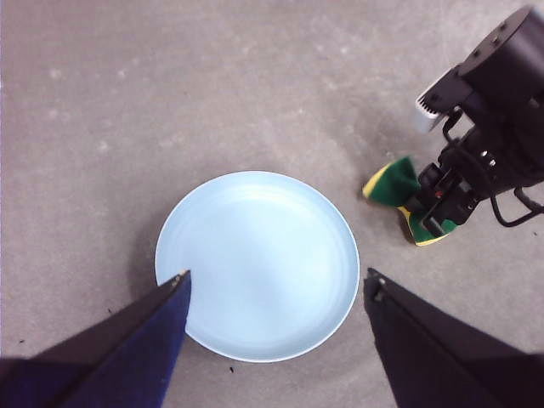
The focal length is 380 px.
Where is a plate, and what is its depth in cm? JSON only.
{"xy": [267, 248], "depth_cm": 41.1}
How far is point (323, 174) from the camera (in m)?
0.484
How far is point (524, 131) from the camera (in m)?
0.298
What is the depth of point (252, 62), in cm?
57.6
